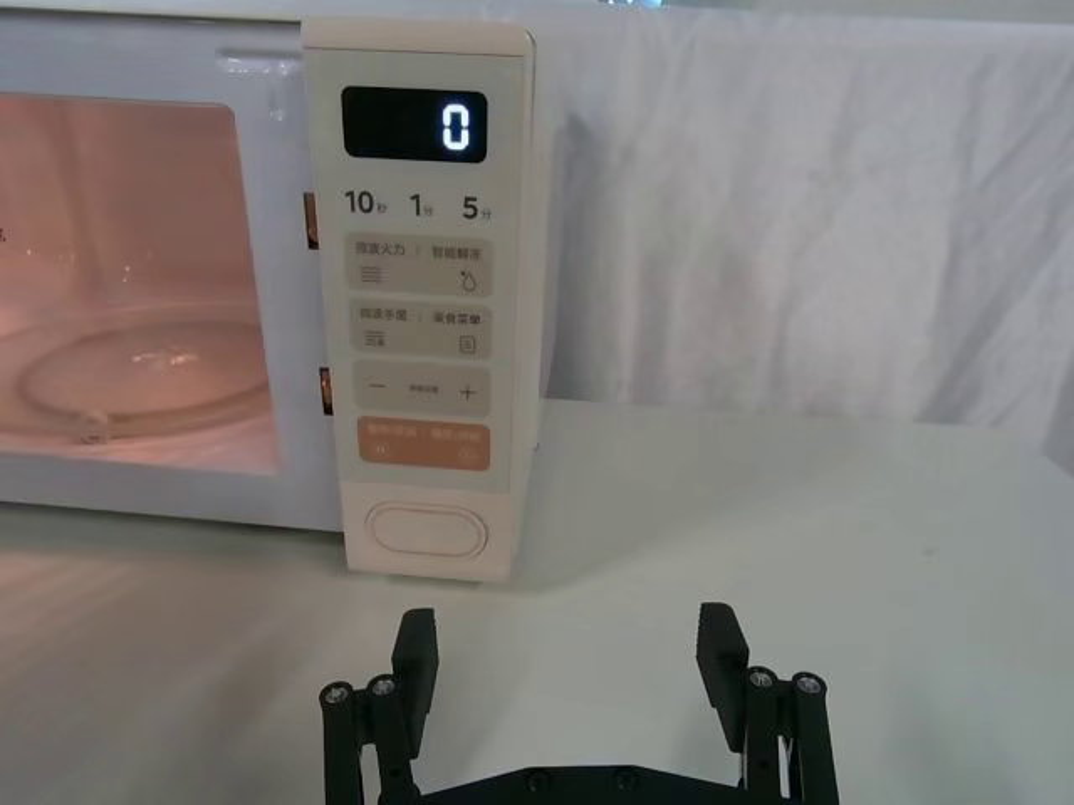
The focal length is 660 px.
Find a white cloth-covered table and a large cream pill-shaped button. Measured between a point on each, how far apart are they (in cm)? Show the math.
White cloth-covered table: at (806, 552), depth ≈ 37.8 cm
Large cream pill-shaped button: at (425, 530), depth ≈ 30.8 cm
Offset in the image plane ≈ 20.8 cm
Depth offset = 37.8 − 30.8 = 7.0 cm
Straight-line distance = √(offset in the image plane² + depth offset²) = √(20.8² + 7.0²) = 21.9 cm
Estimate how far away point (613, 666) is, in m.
0.29
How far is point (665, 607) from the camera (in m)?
0.33
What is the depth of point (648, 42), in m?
0.51
